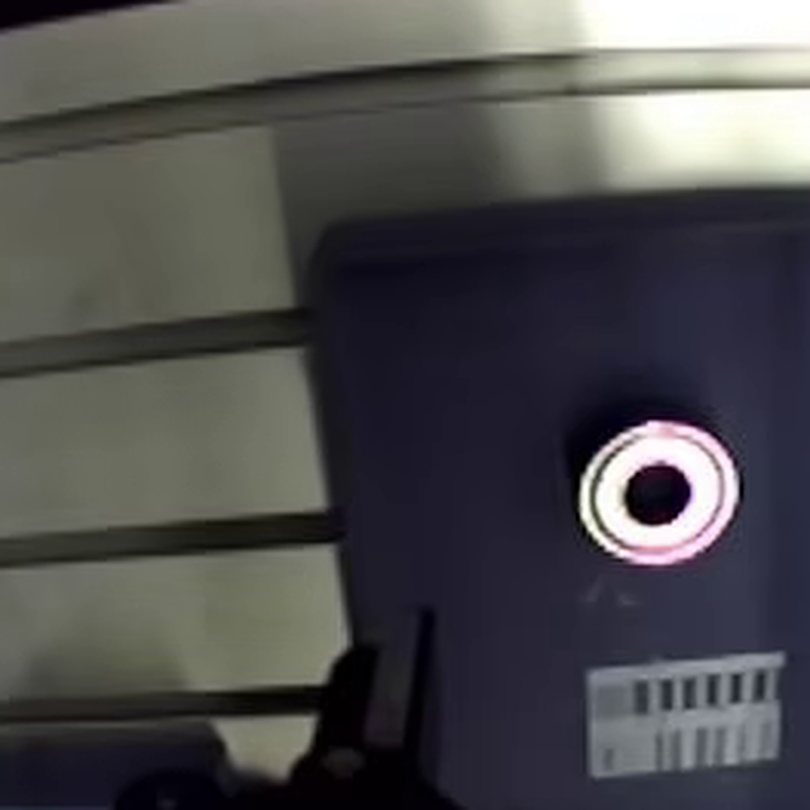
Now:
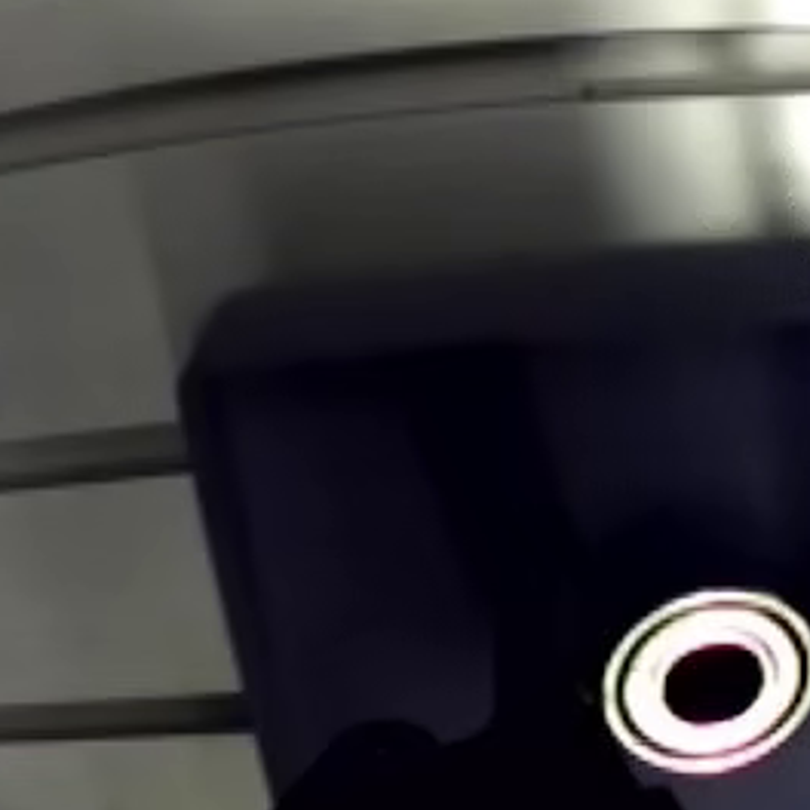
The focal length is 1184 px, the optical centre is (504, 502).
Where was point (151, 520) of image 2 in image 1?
[263, 381]
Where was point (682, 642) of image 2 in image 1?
[635, 461]
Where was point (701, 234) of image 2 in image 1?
[653, 186]
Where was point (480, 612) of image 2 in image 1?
[494, 446]
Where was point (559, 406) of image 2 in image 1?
[551, 299]
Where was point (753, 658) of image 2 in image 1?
[685, 476]
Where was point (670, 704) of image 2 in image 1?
[627, 508]
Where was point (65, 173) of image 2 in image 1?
[217, 136]
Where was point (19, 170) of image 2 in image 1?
[184, 133]
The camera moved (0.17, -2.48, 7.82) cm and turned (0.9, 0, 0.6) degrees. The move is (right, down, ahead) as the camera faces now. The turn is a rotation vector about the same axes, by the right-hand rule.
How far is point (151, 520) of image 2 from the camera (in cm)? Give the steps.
In image 1: (263, 381)
Lens distortion: too large to triangulate
Depth by eye ≈ 17.8 cm
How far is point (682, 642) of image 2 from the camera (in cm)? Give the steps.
In image 1: (635, 461)
Lens distortion: small
Corrected for the turn = (635, 461) rotated by (-0.9, 0, -0.6) degrees = (635, 478)
Disparity in y = 478 − 642 = -164 px
Pixels from centre = 478 − 502 = -24 px
Depth = (focal length × move down − pixels from centre × move ahead) ÷ disparity = (1184 × (-2.48) − (-24) × 7.82) ÷ (-164) = (-2936.32 − (-187.68)) ÷ (-164) = -2748.64 ÷ (-164) = 16.8 cm
